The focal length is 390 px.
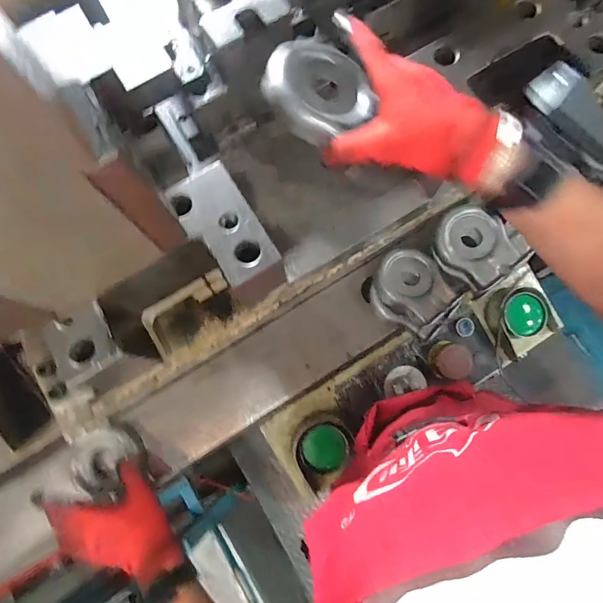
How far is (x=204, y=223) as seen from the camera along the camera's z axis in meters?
0.400

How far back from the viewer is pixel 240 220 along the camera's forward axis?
15.84 inches

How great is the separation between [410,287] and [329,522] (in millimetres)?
359

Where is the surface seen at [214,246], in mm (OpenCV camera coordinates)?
(-88, -55, 395)

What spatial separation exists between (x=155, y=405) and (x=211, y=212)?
12.90 inches

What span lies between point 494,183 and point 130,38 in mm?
452

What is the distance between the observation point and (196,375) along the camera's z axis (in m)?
0.598

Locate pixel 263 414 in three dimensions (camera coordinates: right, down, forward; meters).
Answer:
(-0.055, 0.166, 0.577)

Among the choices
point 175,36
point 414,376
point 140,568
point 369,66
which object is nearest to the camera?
point 369,66

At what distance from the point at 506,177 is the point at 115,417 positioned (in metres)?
0.542

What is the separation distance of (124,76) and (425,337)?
0.503 metres

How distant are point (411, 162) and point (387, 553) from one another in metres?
0.265

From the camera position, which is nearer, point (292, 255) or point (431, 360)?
point (292, 255)

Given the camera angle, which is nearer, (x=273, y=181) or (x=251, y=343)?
(x=273, y=181)

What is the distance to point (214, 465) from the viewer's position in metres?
1.463

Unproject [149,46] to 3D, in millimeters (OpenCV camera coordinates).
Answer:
(-180, -302, 466)

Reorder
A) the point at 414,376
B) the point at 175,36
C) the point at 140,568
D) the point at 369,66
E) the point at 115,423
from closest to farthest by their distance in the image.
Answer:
1. the point at 369,66
2. the point at 140,568
3. the point at 175,36
4. the point at 115,423
5. the point at 414,376

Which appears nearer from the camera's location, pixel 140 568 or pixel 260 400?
pixel 140 568

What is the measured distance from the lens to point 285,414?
1.914ft

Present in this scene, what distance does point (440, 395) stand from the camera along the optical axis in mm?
503

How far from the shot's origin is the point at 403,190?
51.3cm

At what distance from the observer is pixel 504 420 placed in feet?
0.952

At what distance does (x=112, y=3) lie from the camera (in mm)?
491
